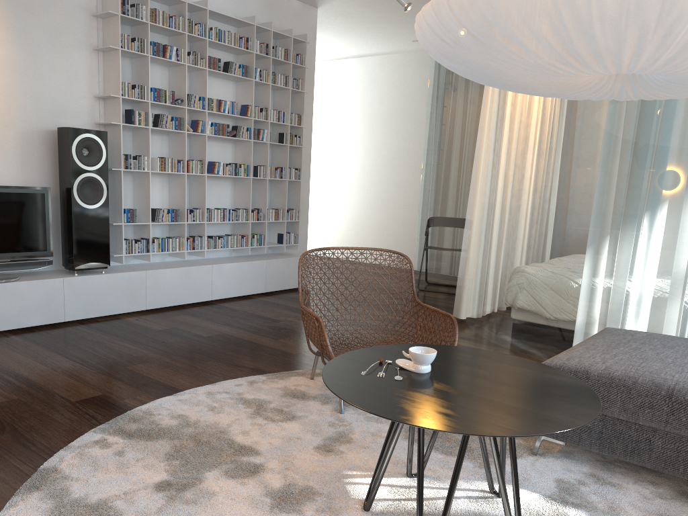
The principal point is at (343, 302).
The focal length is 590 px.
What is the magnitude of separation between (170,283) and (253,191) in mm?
1419

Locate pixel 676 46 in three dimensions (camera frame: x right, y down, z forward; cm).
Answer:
(90, -69, 160)

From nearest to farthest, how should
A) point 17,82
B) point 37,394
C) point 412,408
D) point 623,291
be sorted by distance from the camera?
point 412,408 < point 37,394 < point 623,291 < point 17,82

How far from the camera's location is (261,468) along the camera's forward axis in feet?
7.21

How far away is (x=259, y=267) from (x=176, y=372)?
2.34m

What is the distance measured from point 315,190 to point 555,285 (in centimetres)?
578

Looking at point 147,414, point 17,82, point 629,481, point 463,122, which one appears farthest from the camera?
point 17,82

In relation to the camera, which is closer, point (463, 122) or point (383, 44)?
point (463, 122)

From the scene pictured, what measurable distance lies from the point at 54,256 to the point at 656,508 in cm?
405

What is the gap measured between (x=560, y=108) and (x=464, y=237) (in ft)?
3.03

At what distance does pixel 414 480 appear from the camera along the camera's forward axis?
85.6 inches

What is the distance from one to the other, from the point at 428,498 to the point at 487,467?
0.77 feet

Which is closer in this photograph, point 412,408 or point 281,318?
point 412,408

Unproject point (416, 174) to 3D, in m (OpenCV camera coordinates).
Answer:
(0.94, -1.66, 7.70)

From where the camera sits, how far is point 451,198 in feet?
12.5

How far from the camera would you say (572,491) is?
2.16 meters

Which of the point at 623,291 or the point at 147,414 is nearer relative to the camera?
the point at 147,414

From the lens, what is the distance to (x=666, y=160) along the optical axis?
3033 mm

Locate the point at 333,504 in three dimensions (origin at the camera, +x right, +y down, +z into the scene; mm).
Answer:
(-35, 671, 1979)

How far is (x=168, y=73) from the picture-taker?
15.8 ft

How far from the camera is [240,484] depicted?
207 centimetres

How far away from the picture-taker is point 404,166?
307 inches

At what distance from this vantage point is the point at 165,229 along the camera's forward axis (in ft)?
16.5
